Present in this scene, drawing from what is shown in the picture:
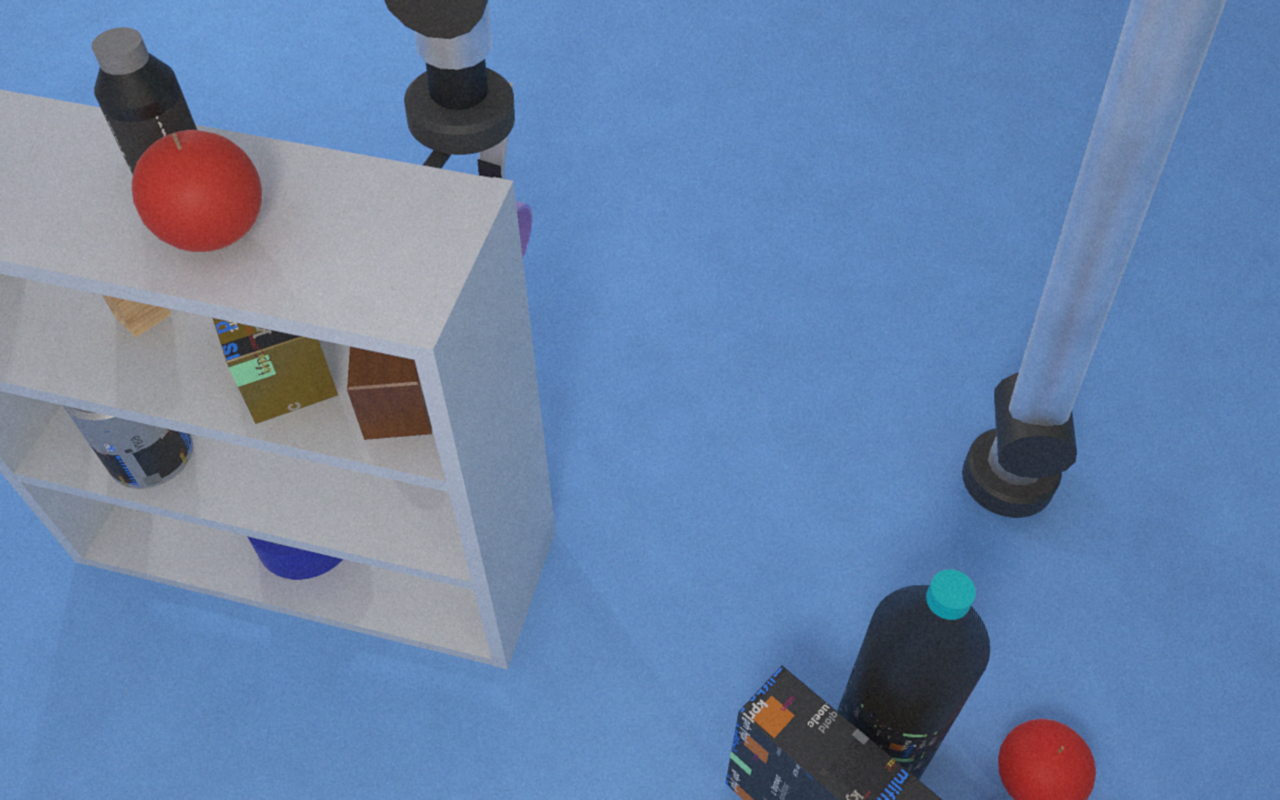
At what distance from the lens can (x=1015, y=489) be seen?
1.140m

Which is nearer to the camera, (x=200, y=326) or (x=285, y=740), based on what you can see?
(x=200, y=326)

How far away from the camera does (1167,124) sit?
782mm

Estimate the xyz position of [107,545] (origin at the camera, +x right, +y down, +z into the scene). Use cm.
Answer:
(-53.0, 14.5, 112.6)

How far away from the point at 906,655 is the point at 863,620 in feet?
0.967

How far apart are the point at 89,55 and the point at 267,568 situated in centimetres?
93.6

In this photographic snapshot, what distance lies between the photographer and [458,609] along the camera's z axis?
1084 mm

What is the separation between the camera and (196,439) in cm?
101.6

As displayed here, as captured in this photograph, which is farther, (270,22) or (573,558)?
(270,22)

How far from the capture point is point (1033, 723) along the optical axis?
96.9 cm

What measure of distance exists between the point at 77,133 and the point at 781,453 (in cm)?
72.7

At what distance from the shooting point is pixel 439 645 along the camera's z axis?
1.062 m

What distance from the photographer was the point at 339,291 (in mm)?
711

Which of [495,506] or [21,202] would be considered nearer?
[21,202]

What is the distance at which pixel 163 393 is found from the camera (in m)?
0.855

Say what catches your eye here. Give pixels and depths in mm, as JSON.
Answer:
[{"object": "block", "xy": [386, 395], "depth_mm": 788}]

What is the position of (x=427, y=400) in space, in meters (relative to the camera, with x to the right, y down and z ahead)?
(-0.137, 0.000, 0.728)

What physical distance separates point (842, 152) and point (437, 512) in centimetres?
80.6
